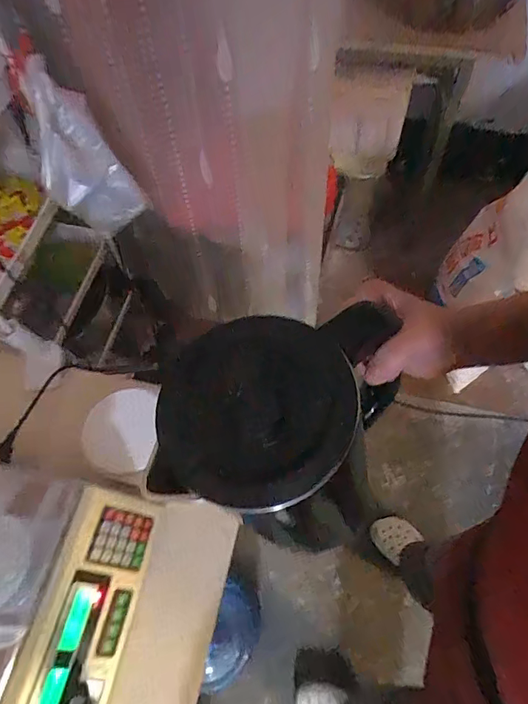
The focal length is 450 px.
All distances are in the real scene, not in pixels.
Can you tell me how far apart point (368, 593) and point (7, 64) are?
140.0 cm

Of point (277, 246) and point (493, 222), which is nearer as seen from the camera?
point (493, 222)

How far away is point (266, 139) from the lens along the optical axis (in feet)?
3.627

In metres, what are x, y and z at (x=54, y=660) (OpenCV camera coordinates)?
(-0.221, 0.325, 0.477)

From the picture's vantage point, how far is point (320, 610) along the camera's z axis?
48.01 inches

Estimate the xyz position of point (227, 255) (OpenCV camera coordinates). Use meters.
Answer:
(-0.109, -0.290, 1.364)

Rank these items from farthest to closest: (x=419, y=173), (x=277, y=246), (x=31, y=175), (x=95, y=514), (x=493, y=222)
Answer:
1. (x=419, y=173)
2. (x=277, y=246)
3. (x=493, y=222)
4. (x=31, y=175)
5. (x=95, y=514)

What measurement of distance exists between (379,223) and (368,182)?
28.8 cm

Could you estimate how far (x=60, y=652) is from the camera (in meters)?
0.483

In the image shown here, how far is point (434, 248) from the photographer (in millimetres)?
2012

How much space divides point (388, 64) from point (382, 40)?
86 millimetres

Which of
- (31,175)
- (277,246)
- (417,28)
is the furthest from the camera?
(277,246)

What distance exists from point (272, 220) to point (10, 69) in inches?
31.74

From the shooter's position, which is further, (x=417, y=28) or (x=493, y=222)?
(x=493, y=222)

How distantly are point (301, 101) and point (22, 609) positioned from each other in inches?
44.69

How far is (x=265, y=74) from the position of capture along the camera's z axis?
3.112 feet

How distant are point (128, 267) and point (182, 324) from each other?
0.398 meters

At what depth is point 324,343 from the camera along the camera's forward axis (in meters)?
0.312

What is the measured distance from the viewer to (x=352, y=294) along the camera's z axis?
181.1 centimetres

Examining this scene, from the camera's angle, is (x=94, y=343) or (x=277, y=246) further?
(x=277, y=246)

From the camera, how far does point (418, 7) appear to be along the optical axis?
1037mm

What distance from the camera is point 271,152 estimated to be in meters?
1.155

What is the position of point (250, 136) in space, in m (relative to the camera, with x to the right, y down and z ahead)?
(-0.030, -0.501, 1.050)
